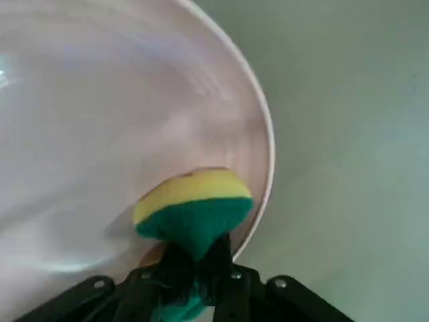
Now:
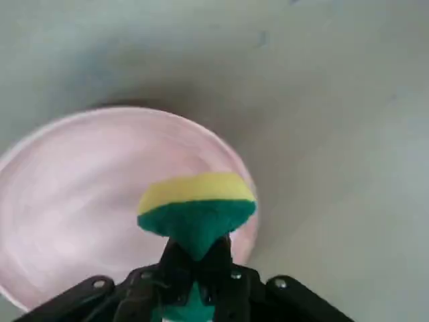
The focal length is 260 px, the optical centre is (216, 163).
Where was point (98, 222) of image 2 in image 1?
[24, 197]
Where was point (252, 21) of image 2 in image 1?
out of view
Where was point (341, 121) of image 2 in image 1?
[383, 46]
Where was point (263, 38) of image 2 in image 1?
out of view
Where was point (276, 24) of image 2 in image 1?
out of view
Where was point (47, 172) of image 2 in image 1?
out of view
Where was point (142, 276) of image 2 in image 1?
on the gripper
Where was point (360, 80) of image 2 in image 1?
out of view
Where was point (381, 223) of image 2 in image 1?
[403, 187]
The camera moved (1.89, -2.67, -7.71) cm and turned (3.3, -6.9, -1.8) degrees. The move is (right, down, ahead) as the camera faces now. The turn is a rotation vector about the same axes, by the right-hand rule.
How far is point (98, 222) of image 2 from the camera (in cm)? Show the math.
In image 1: (24, 197)
Lens distortion: small
With the camera's turn undone = (24, 197) rotated by (-3.3, 6.9, 1.8) degrees = (66, 204)
Shift in x = 66 - 98 = -32 px
Pixels from centre = 66 - 216 = -150 px
Depth = (focal length * move right - pixels from centre * move ahead) / shift = (260 * 1.89 - (-150) * (-7.71)) / (-32) = (491.4 - 1156.5) / (-32) = -665.1 / (-32) = 20.8 cm
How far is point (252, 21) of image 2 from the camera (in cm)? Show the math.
In image 1: out of view, so can't triangulate
Estimated depth ~ 18.6 cm
